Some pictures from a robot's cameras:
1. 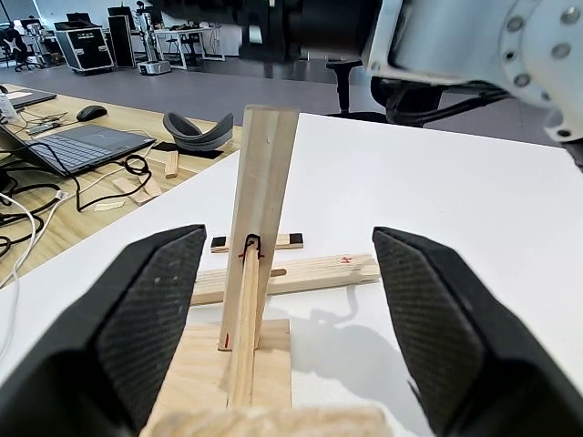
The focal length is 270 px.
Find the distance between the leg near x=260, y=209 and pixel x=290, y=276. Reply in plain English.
The leg near x=260, y=209 and pixel x=290, y=276 sit about 20.2 centimeters from each other.
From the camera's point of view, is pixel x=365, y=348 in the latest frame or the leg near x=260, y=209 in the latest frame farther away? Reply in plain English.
Between pixel x=365, y=348 in the latest frame and the leg near x=260, y=209 in the latest frame, the one that lies farther from the camera is pixel x=365, y=348 in the latest frame.
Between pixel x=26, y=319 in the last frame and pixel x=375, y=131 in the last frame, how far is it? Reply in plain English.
Measured point to point, pixel x=375, y=131 in the last frame and pixel x=26, y=319 in the last frame are 78.2 centimeters apart.
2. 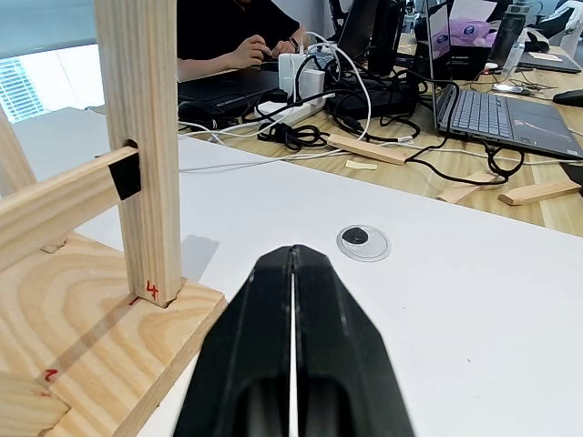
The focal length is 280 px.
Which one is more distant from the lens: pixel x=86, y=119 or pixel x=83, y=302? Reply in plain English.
Depth comparison of pixel x=86, y=119 and pixel x=83, y=302: the farther is pixel x=86, y=119.
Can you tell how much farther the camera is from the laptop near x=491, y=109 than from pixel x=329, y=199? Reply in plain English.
Along the optical axis, the laptop near x=491, y=109 is offset behind pixel x=329, y=199 by 26.2 centimeters.
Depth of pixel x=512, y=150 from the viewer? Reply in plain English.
The photo places pixel x=512, y=150 at a depth of 49.5 centimeters.
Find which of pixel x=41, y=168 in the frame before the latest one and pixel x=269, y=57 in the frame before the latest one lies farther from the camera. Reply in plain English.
Between pixel x=41, y=168 in the frame before the latest one and pixel x=269, y=57 in the frame before the latest one, the greater distance from the camera belongs to pixel x=41, y=168 in the frame before the latest one.
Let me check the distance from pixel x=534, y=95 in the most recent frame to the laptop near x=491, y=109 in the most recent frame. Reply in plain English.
The direct distance between pixel x=534, y=95 in the most recent frame and the laptop near x=491, y=109 in the most recent frame works out to 31.1 centimeters.
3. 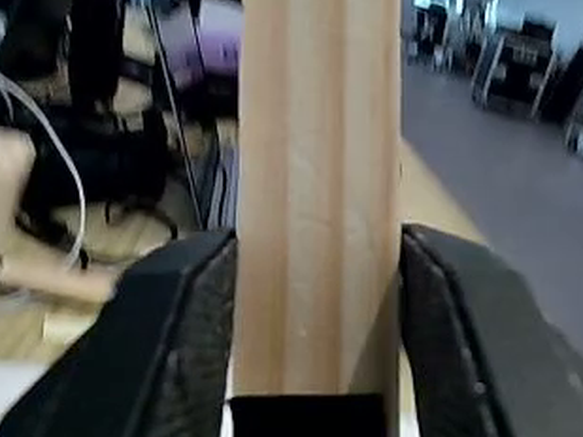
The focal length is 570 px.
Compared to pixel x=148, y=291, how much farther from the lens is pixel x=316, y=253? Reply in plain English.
The depth of pixel x=316, y=253 exceeds that of pixel x=148, y=291 by 2.1 centimeters.
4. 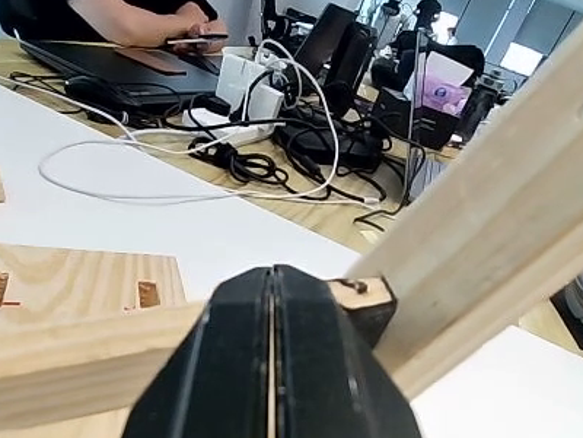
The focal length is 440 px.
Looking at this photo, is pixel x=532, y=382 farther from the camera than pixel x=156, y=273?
Yes
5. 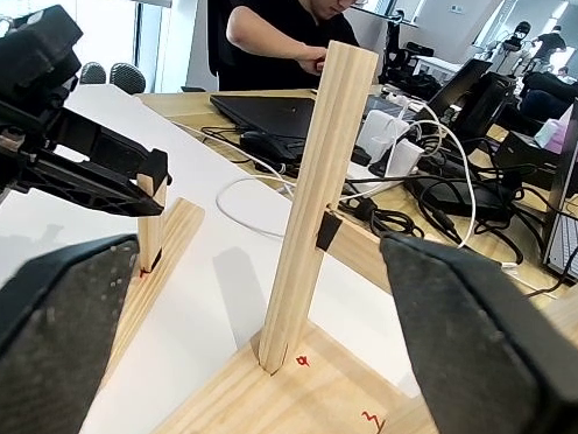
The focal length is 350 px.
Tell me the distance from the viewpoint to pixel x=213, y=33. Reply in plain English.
The camera depth at pixel x=213, y=33 is 111.8 centimeters.
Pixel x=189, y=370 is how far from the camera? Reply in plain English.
The photo places pixel x=189, y=370 at a depth of 25.6 centimeters.
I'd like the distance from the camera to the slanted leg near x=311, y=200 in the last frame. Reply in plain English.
The range from the camera to the slanted leg near x=311, y=200 in the last frame is 21.6 centimeters.
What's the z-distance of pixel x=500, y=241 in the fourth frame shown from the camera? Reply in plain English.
Pixel x=500, y=241 in the fourth frame shown appears at a camera distance of 10.1 centimeters.
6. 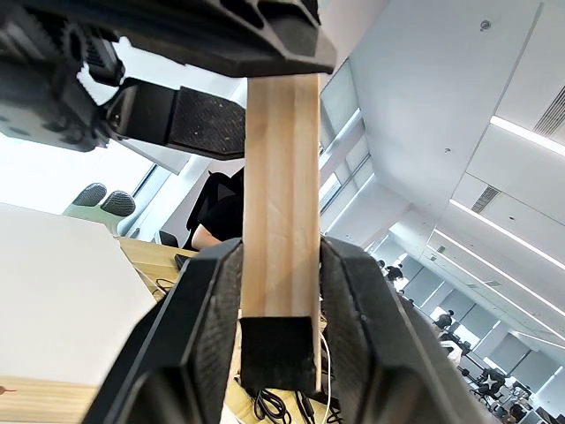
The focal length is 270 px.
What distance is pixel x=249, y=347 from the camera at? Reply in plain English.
Measured from the camera, pixel x=249, y=347 is 9.7 centimeters away.
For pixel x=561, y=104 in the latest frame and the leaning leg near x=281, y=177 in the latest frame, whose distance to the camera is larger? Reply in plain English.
Between the leaning leg near x=281, y=177 in the latest frame and pixel x=561, y=104 in the latest frame, the one that lies farther from the camera is pixel x=561, y=104 in the latest frame.
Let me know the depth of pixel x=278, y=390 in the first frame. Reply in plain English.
Relative to the camera, pixel x=278, y=390 in the first frame sits at a depth of 23.5 centimeters.
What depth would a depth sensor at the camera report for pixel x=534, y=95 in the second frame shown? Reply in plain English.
In camera coordinates, pixel x=534, y=95 in the second frame shown has a depth of 78.1 centimeters.
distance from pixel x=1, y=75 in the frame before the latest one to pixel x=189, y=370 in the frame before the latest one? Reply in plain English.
The 3D distance between pixel x=1, y=75 in the frame before the latest one and pixel x=189, y=370 in the frame before the latest one comes to 21.5 centimeters.
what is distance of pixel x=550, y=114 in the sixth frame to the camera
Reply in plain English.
The distance between the lens and pixel x=550, y=114 in the sixth frame is 201.5 centimeters.
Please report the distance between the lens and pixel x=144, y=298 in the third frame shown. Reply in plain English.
From where the picture was taken, pixel x=144, y=298 in the third frame shown is about 7.5 centimeters away.
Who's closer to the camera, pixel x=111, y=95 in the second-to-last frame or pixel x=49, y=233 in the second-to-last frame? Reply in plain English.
In the depth comparison of pixel x=111, y=95 in the second-to-last frame and pixel x=49, y=233 in the second-to-last frame, the closer one is pixel x=49, y=233 in the second-to-last frame.
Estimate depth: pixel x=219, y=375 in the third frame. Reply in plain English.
From the lens, pixel x=219, y=375 in the third frame is about 8.8 centimeters away.
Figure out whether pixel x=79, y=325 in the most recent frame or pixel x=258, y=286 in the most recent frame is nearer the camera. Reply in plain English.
Looking at pixel x=258, y=286 in the most recent frame and pixel x=79, y=325 in the most recent frame, what sits nearer the lens is pixel x=258, y=286 in the most recent frame.
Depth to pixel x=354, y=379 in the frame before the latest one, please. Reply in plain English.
The distance from the camera to pixel x=354, y=379 in the frame before the latest one is 26.7 centimeters.
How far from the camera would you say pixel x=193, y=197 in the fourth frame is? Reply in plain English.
Pixel x=193, y=197 in the fourth frame sits 47.5 centimeters from the camera.
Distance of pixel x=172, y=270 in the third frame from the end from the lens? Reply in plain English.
Measured from the camera, pixel x=172, y=270 in the third frame from the end is 28.5 centimeters away.
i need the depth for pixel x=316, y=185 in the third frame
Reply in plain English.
From where the picture was taken, pixel x=316, y=185 in the third frame is about 9.8 centimeters away.
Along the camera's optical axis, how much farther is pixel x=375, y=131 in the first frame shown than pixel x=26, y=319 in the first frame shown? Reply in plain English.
The offset in depth of pixel x=375, y=131 in the first frame shown relative to pixel x=26, y=319 in the first frame shown is 43.7 centimeters.
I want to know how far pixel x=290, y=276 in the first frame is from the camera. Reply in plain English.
Pixel x=290, y=276 in the first frame sits 33.9 centimeters from the camera.
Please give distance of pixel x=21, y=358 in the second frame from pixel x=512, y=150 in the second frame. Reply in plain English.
The distance from pixel x=21, y=358 in the second frame to pixel x=512, y=150 in the second frame is 69.7 centimeters.
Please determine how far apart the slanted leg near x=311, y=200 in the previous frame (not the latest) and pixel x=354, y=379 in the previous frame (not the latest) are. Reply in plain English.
A string stretched from the slanted leg near x=311, y=200 in the previous frame (not the latest) to pixel x=354, y=379 in the previous frame (not the latest) would measure 14.5 centimeters.
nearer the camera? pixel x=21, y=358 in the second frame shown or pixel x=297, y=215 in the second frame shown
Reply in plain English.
Between pixel x=21, y=358 in the second frame shown and pixel x=297, y=215 in the second frame shown, the lens is nearest to pixel x=21, y=358 in the second frame shown.
